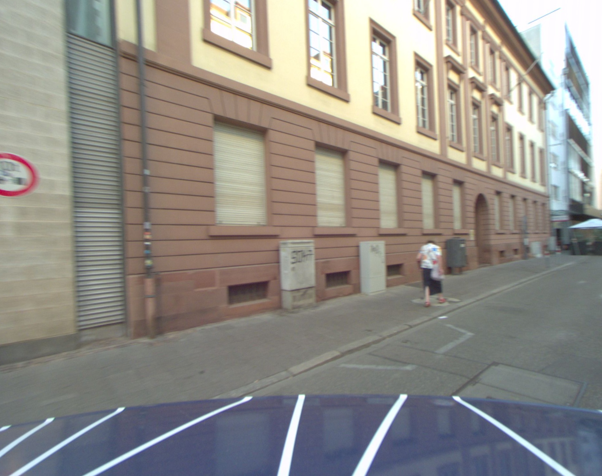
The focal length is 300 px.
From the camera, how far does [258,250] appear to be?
20.9 feet

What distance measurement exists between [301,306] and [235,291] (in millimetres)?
1539

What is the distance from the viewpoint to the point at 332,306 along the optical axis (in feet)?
24.6

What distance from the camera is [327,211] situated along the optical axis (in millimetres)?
8138

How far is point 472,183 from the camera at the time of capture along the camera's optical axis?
14222 mm

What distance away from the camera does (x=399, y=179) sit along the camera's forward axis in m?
10.2

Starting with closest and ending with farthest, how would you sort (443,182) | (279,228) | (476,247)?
(279,228), (443,182), (476,247)

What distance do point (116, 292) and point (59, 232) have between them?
1.21 meters

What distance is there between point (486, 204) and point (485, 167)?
6.18 feet

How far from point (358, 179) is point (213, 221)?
14.7 ft

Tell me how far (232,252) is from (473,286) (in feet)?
27.8

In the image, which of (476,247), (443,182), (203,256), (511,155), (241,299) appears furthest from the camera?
(511,155)

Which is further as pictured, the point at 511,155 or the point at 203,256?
the point at 511,155

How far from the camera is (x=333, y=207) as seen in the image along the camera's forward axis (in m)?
8.28

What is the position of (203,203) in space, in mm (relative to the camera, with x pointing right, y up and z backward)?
(-1826, 638, -5634)

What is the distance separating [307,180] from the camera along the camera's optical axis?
7727 millimetres

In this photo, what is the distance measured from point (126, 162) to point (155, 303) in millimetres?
2307

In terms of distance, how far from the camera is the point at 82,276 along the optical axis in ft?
15.1

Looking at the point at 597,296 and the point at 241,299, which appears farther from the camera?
the point at 597,296

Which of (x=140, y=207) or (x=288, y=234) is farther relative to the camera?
(x=288, y=234)

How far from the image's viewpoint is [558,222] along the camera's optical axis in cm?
2762

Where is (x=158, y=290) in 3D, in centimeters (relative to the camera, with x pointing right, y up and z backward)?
(-236, -88, -496)

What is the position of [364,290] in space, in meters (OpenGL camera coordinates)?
(1.75, -1.46, -8.33)
